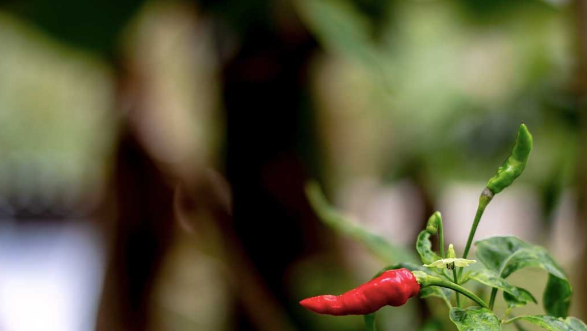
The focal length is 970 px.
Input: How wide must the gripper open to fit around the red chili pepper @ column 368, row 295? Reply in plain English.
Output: The red chili pepper @ column 368, row 295 is approximately 7 millimeters in width.
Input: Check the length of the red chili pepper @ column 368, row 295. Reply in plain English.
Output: Based on the photo, the length of the red chili pepper @ column 368, row 295 is estimated at 27 millimeters.
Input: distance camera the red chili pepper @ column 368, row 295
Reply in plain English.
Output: The depth of the red chili pepper @ column 368, row 295 is 233 millimeters.
